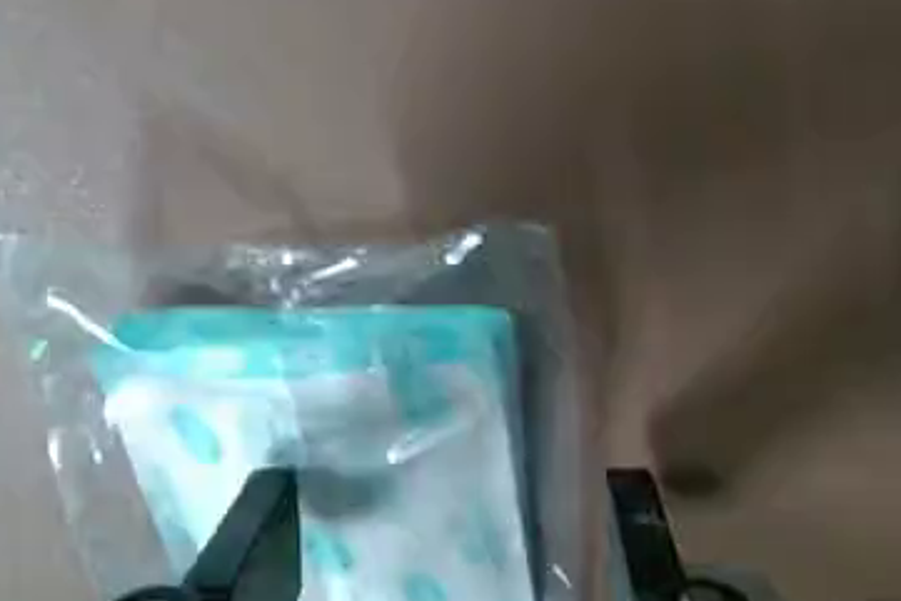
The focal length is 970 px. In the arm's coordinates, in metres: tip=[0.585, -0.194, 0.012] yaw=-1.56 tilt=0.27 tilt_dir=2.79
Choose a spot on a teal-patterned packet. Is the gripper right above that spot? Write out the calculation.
Teal-patterned packet: at (343, 502)
Going straight down, the gripper lands at: (460, 490)
Gap right in the image: about -0.019 m
Gap up in the image: about -0.001 m
Image right, in the arm's axes = (cos(yaw), sin(yaw)) = (cos(-1.56), sin(-1.56)) = (0.011, -1.000)
Image up, in the arm's axes = (-sin(yaw), cos(yaw)) = (1.000, 0.011)
Move = gap right * image right + gap up * image up = -0.019 * (0.011, -1.000) + (-0.001) * (1.000, 0.011) = (-0.001, 0.019) m
New position = tip + move = (0.585, -0.194) + (-0.001, 0.019) = (0.584, -0.175) m
Length of the move = sqrt((-0.001)^2 + 0.019^2) = 0.019 m
Lined up (within 0.02 m)? 0.019 < 0.02, so yes
